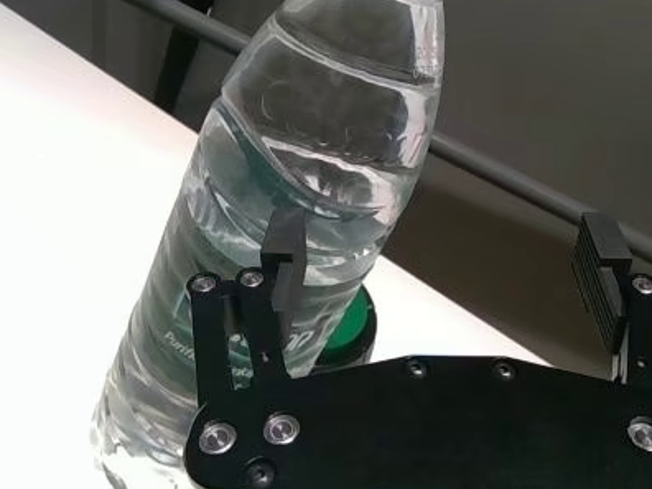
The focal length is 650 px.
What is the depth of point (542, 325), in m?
0.928
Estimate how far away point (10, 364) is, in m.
0.246
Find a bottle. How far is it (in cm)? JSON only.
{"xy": [320, 121], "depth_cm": 15.1}
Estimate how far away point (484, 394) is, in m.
0.107
